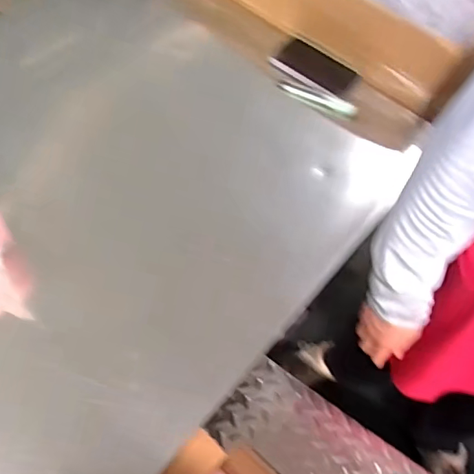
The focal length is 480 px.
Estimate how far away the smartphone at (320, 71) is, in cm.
79.9
